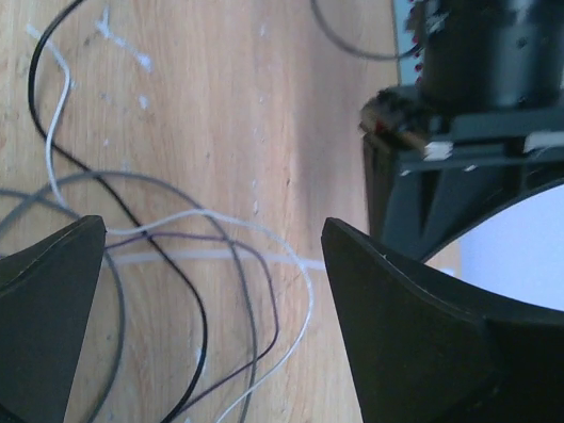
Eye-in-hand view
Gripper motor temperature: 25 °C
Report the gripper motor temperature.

25 °C

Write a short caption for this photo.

Loose cables lie across a wooden surface beside a blurry black object.

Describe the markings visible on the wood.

The wood is covered with small, short, dark flecks.

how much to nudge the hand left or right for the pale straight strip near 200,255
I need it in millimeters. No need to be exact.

left 10 millimeters

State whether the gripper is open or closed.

Open

